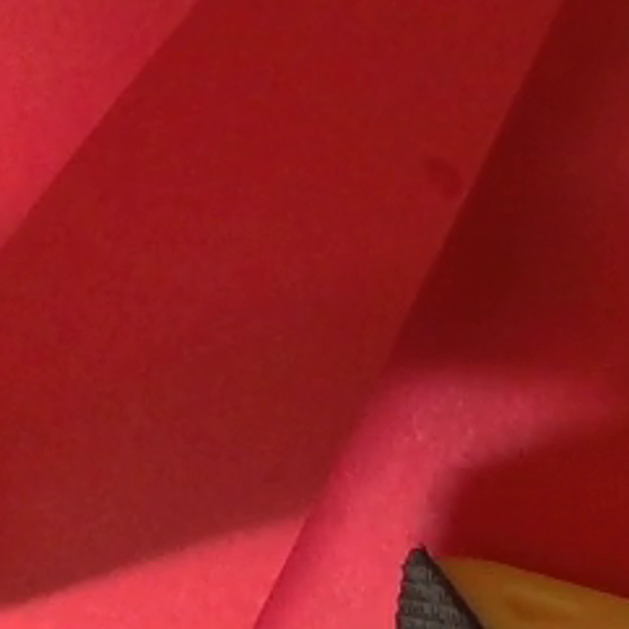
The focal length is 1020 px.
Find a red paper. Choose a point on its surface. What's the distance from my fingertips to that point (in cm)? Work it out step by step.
Where the fingertips would meet: pixel (186, 604), depth ≈ 9.3 cm
Red paper: pixel (110, 440), depth ≈ 9.2 cm
Ahead = object depth − fingertip depth = 9.2 − 9.3 = -0.1 cm
Right of the fingertips ≈ -0.7 cm
Down from the fingertips ≈ -1.5 cm
Total distance = √(ahead² + right² + down²) = √((-0.1)² + (-0.7)² + (-1.5)²) = 1.7 cm
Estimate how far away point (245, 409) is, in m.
0.087
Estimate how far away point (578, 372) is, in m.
0.079
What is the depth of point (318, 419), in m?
0.085
